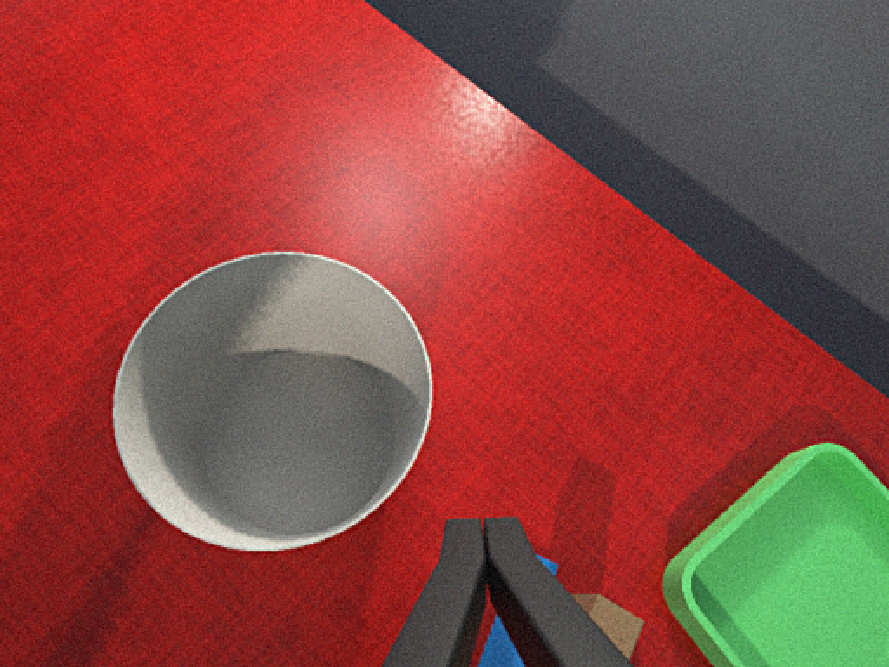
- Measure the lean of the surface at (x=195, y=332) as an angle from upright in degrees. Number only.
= 8
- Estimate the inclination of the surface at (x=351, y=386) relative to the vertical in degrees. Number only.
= 90
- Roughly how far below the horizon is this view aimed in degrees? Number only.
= 67
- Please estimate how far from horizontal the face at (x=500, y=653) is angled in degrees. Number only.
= 0
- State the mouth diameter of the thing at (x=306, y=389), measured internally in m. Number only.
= 0.135
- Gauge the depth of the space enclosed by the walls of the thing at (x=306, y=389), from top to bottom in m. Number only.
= 0.094
